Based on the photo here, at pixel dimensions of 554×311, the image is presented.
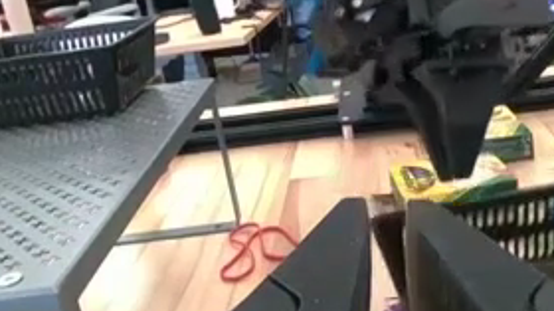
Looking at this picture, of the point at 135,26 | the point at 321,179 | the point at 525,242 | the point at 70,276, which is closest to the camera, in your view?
the point at 70,276

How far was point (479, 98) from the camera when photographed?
1.257ft

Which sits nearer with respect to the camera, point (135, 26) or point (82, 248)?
point (82, 248)

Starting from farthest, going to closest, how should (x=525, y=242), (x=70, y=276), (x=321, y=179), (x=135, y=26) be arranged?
(x=321, y=179) > (x=135, y=26) > (x=525, y=242) > (x=70, y=276)

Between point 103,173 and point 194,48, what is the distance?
1644 millimetres

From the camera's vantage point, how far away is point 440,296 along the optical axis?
3.24 inches

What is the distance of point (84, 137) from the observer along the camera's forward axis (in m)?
0.435

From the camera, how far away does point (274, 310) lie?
0.069m

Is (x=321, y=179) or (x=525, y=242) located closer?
(x=525, y=242)

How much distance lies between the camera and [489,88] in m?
0.382

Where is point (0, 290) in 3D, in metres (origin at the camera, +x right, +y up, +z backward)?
(-0.104, -0.051, -0.256)

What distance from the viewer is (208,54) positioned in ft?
7.497

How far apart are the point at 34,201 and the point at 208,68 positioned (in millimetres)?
2100

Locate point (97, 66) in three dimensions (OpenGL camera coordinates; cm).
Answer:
(-12.3, 6.3, -45.5)

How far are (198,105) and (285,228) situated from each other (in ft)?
0.484

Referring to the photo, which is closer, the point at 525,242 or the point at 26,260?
the point at 26,260

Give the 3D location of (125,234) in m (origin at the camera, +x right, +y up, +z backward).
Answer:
(-0.139, -0.073, -0.617)

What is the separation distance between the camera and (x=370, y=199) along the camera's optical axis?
594mm

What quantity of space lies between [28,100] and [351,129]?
1.297 ft

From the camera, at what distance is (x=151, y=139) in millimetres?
409

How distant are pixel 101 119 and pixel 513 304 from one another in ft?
1.425

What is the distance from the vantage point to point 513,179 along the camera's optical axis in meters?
0.517

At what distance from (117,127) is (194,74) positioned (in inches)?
76.26
